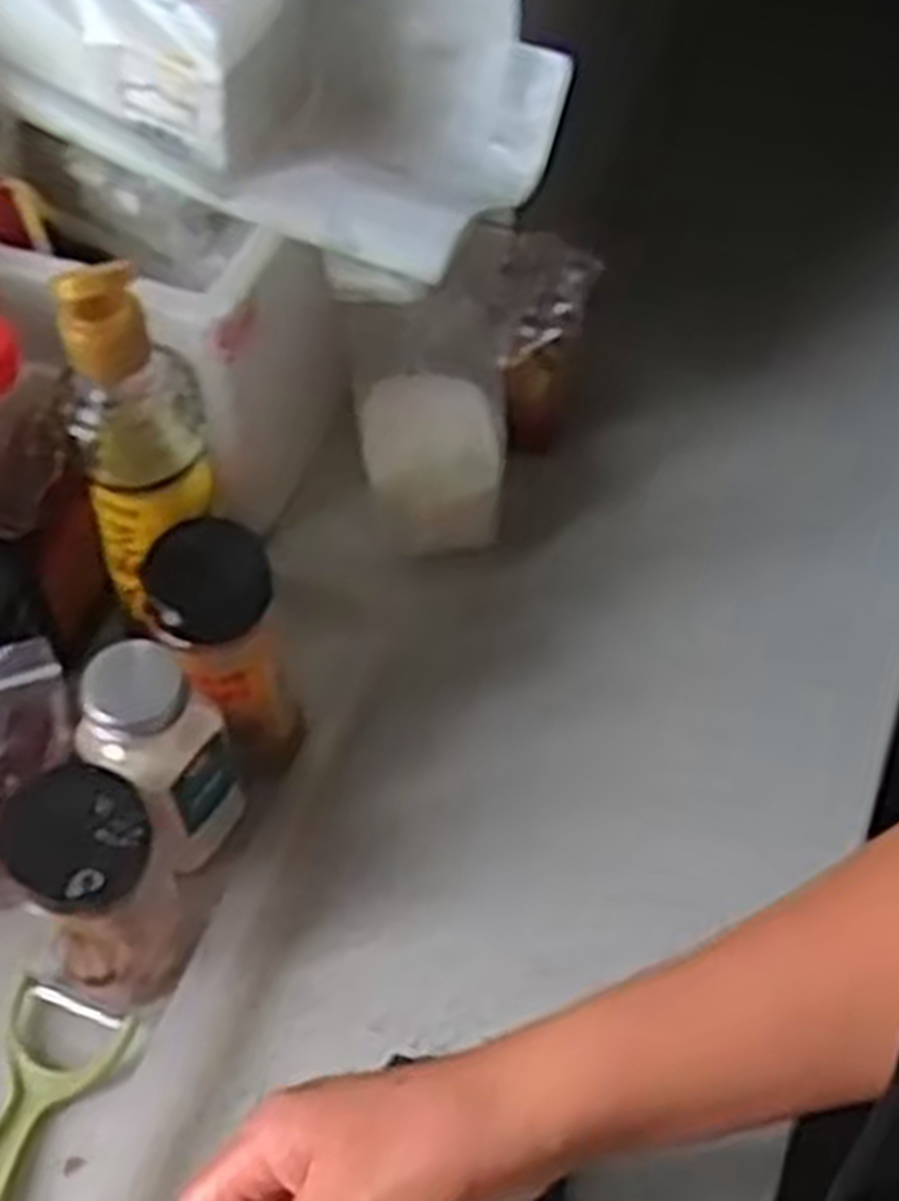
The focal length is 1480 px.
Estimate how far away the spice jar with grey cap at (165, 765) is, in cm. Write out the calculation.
Edge pixels: (89, 659), (232, 830)
Real span ≈ 9.7 cm
Span in the image = √((232 - 89)² + (830 - 659)²) = 223 px
Depth = focal length × real span / span in the image = 1480 × 9.7 / 223 = 64.4 cm
